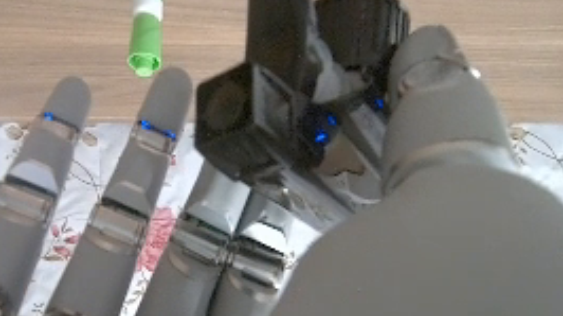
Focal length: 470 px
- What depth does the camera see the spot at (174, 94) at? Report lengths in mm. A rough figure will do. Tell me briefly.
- Looks like 148 mm.
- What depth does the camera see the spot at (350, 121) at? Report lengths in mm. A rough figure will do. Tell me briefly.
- Looks like 113 mm.
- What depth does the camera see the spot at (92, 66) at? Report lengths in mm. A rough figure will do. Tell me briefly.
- Looks like 476 mm.
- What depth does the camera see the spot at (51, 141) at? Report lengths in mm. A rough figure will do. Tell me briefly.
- Looks like 125 mm.
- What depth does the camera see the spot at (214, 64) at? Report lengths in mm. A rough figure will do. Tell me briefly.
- Looks like 493 mm.
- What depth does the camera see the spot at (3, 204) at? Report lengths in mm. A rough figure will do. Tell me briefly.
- Looks like 104 mm.
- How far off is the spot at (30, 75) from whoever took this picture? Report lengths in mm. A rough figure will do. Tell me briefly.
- It's 480 mm away.
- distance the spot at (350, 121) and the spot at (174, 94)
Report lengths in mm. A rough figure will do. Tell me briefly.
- It's about 61 mm.
